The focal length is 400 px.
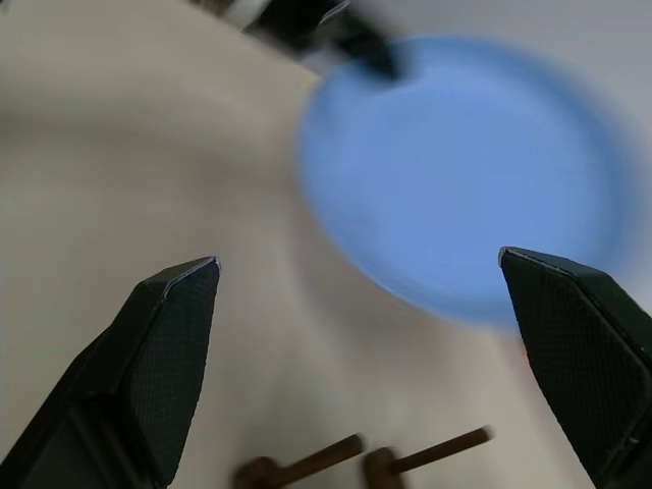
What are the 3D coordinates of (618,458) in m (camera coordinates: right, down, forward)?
(0.048, 0.034, 0.064)

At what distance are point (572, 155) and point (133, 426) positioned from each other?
269 mm

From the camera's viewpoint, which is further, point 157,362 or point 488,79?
point 488,79

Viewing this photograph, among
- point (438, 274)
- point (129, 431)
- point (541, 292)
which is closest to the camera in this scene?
point (129, 431)

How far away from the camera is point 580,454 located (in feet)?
0.23

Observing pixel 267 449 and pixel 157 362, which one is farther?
pixel 267 449

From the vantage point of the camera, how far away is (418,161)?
24.4 centimetres

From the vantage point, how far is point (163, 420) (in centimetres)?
6.9

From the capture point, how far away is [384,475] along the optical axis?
255 millimetres

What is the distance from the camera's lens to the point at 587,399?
0.230ft

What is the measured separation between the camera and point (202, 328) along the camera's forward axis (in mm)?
88

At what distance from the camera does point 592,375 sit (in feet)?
0.23

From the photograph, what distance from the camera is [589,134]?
24.4cm

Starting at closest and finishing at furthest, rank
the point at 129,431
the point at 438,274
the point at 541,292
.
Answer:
the point at 129,431, the point at 541,292, the point at 438,274

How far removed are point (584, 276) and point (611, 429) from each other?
26 mm

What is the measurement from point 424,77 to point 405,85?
13 millimetres

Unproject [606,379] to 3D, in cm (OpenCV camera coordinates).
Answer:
(4.7, 2.2, 6.6)

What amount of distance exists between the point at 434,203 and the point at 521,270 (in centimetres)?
14.6

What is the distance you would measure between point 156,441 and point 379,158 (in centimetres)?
20.7

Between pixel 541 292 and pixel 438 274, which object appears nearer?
pixel 541 292

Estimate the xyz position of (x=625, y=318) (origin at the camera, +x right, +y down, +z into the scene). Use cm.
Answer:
(4.9, 1.2, 6.4)

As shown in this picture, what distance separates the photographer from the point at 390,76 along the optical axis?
9.88 inches
